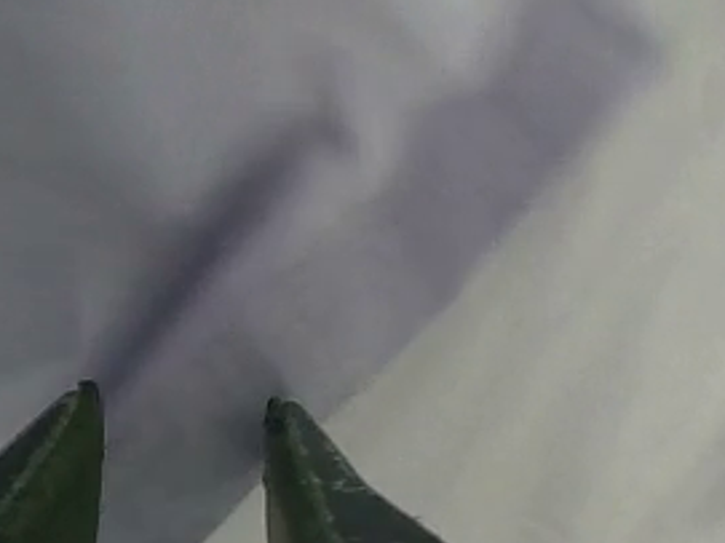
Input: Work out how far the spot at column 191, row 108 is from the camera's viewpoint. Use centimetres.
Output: 15.4 cm or so.
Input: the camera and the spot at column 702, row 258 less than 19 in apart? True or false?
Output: True
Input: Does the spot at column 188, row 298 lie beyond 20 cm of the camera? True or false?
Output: False
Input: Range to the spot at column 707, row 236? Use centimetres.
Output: About 22.2 cm.
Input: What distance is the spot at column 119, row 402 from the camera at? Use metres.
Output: Approximately 0.169 m.
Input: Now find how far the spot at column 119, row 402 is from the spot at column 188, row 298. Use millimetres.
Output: I'd say 21 mm.
